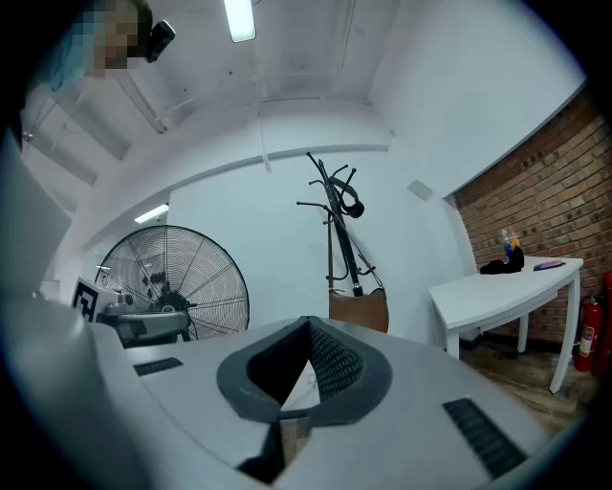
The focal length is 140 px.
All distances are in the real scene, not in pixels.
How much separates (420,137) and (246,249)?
1829 millimetres

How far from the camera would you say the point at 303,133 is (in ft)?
3.923

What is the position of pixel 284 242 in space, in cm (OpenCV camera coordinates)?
(-16.2, -1.5, 99.7)

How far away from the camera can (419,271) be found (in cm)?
98.0

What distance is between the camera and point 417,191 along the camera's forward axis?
1104 mm

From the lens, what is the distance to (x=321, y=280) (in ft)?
3.104

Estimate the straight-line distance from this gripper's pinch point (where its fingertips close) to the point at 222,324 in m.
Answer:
0.794

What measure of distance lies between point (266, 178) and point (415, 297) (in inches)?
60.23

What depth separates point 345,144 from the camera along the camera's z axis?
1182 millimetres

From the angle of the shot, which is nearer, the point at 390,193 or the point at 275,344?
the point at 275,344

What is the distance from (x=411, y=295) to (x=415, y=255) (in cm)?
32.1

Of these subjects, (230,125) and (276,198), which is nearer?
(276,198)

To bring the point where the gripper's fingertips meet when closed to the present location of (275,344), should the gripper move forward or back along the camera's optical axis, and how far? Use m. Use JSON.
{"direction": "back", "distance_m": 0.036}

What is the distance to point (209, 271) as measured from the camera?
65.7cm

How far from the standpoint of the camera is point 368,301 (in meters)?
0.552

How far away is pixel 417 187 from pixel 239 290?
159.1cm

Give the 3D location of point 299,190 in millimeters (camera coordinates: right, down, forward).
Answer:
(-63, -424, 1094)

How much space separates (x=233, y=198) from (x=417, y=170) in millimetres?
1796

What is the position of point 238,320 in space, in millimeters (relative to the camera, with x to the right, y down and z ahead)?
(-370, 403, 679)

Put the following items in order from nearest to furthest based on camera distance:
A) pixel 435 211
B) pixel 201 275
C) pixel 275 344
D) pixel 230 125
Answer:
pixel 275 344, pixel 201 275, pixel 435 211, pixel 230 125

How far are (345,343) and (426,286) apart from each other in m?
1.325

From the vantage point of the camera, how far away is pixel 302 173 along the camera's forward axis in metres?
1.136

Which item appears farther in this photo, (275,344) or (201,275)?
(201,275)

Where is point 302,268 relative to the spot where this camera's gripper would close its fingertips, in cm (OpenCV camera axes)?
(-2.7, 10.6, 85.5)

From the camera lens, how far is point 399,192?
3.724 feet

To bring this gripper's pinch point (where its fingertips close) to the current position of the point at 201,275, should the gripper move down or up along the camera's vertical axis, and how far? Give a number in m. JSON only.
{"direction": "down", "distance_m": 0.105}

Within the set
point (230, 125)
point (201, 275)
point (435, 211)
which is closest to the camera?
point (201, 275)
